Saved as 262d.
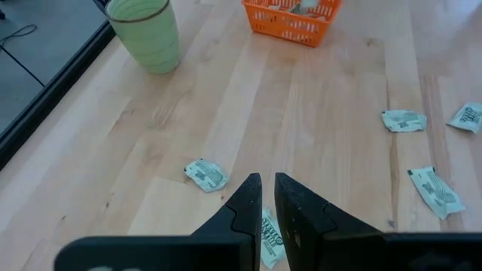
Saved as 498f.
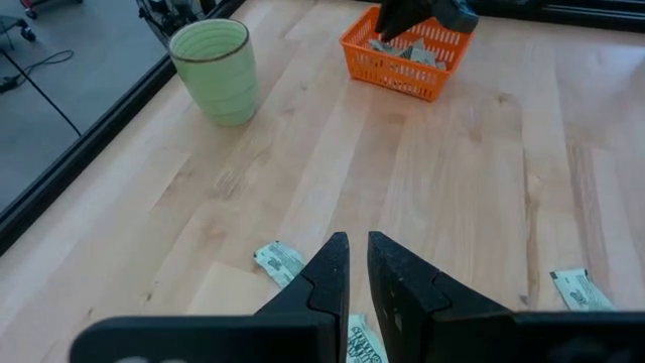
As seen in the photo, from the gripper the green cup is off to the left.
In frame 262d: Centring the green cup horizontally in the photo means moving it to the right.
